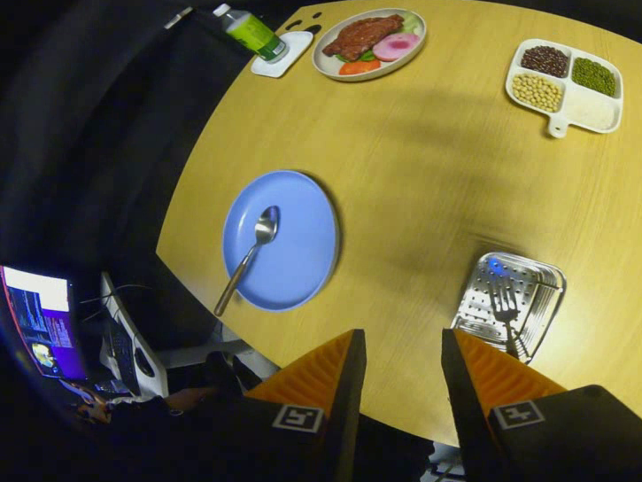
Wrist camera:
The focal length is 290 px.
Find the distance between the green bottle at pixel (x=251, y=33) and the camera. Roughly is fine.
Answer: around 0.40 metres
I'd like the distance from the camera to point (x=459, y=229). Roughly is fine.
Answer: around 0.29 metres
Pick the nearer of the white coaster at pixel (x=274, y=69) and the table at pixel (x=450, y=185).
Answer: the table
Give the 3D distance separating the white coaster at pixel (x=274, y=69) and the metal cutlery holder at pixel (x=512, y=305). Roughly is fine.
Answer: around 0.61 metres
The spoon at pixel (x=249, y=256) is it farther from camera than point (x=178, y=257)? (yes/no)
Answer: no
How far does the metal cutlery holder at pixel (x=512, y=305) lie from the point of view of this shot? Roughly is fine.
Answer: around 0.23 metres
